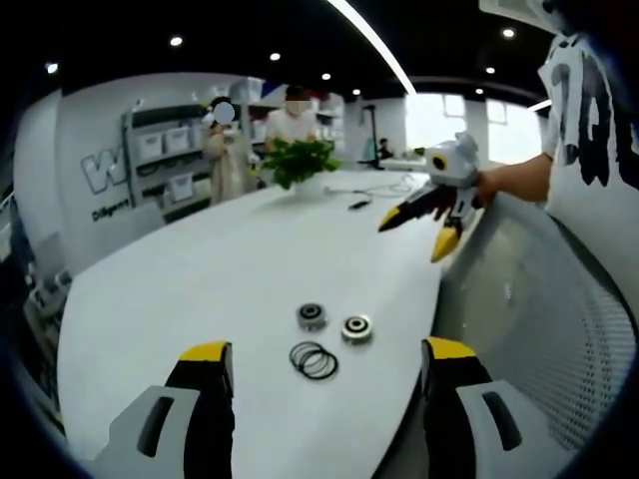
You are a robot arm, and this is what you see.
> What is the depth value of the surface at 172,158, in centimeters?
Approx. 176.2 cm
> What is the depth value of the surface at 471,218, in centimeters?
Approx. 24.8 cm
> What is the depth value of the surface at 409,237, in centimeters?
Approx. 52.6 cm
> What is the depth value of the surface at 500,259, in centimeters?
Approx. 21.4 cm
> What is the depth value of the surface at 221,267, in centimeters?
Approx. 46.1 cm
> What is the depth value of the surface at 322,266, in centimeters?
Approx. 43.2 cm
